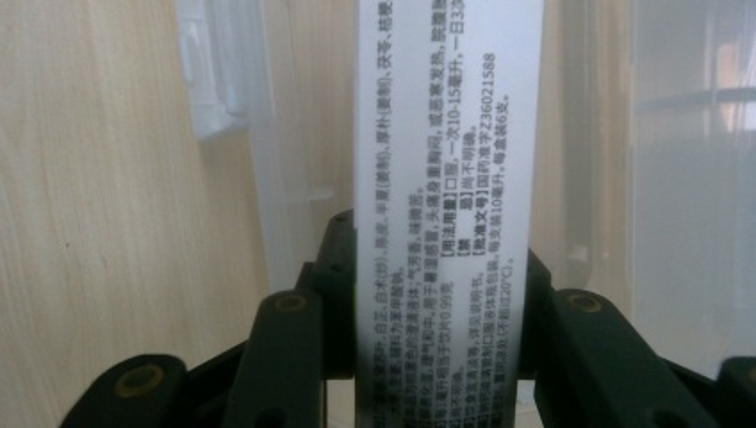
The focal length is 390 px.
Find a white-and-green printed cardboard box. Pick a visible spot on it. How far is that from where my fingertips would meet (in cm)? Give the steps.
Where the fingertips would meet: at (408, 236), depth ≈ 11.2 cm
White-and-green printed cardboard box: at (446, 179), depth ≈ 6.7 cm
Ahead = object depth - fingertip depth = 6.7 - 11.2 = -4.5 cm
Right of the fingertips ≈ 0.3 cm
Down from the fingertips ≈ -1.2 cm
Distance = sqrt(ahead^2 + right^2 + down^2) = sqrt((-4.5)^2 + 0.3^2 + (-1.2)^2) = 4.7 cm
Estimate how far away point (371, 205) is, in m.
0.068
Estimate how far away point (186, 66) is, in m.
0.217
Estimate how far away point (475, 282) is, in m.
0.071
